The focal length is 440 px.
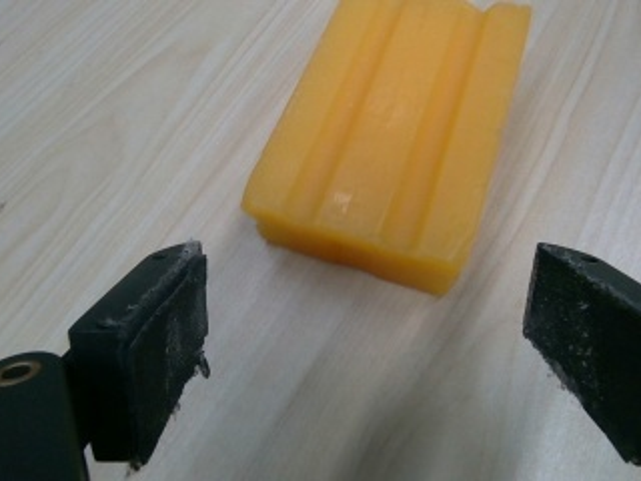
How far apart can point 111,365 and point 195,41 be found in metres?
0.189

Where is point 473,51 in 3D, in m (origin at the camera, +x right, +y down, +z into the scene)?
(0.052, -0.065, 0.147)

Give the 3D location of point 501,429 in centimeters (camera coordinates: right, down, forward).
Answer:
(5.4, 5.7, 12.8)

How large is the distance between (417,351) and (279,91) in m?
0.125

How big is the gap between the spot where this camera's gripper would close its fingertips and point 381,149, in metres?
0.042

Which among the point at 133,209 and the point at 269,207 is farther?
the point at 133,209

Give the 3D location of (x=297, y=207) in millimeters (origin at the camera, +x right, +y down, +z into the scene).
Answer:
(-7, -10, 131)

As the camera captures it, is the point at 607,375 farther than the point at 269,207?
No

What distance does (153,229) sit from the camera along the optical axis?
0.171 meters

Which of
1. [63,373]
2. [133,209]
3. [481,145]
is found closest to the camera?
[63,373]

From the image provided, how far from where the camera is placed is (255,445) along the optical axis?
13.5 centimetres

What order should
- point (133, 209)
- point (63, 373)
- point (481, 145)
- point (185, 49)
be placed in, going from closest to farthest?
1. point (63, 373)
2. point (481, 145)
3. point (133, 209)
4. point (185, 49)

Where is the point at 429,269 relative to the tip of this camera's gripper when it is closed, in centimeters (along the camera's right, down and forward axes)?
(2.0, 0.1, 1.1)

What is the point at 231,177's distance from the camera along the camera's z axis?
17.7 cm

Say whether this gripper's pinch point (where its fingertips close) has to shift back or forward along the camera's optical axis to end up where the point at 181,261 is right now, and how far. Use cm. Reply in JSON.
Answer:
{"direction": "back", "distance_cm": 2.8}

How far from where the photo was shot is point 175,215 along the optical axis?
173 millimetres

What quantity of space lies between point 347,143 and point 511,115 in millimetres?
80

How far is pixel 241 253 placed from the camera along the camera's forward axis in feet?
0.532

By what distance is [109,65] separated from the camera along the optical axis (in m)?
0.212

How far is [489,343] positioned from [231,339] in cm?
8.6

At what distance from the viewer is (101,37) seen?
22.1 centimetres

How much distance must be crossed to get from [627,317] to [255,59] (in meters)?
0.183

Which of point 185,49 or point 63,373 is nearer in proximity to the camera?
point 63,373

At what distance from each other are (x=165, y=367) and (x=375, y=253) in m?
0.070

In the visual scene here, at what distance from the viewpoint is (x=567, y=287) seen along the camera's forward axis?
82 mm

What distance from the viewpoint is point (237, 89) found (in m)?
0.196

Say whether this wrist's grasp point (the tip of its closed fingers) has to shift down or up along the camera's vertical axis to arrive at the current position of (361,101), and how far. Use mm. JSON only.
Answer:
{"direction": "up", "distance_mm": 53}
